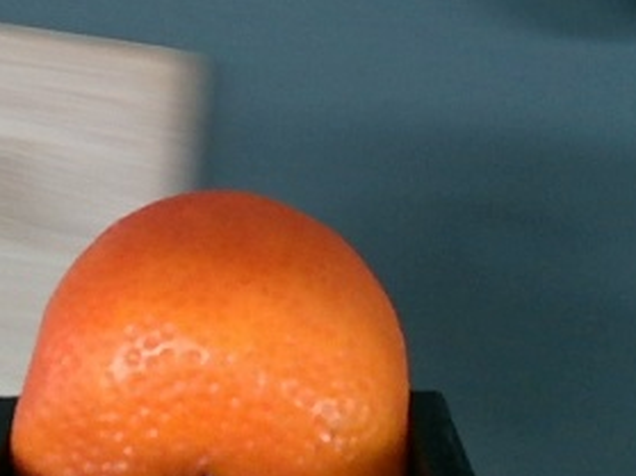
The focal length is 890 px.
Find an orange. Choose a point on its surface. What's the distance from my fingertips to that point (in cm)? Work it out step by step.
Where the fingertips would meet: pixel (220, 471), depth: about 16.4 cm
Orange: pixel (210, 429), depth: about 12.4 cm
Forward = object depth - fingertip depth = 12.4 - 16.4 = -4.0 cm
Right of the fingertips: about 0.1 cm
Down from the fingertips: about -2.1 cm
Total distance = sqrt(forward^2 + right^2 + down^2) = sqrt((-4.0)^2 + 0.1^2 + (-2.1)^2) = 4.5 cm
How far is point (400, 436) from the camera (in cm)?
13.7
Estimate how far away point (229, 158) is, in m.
0.305
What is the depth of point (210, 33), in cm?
29.4
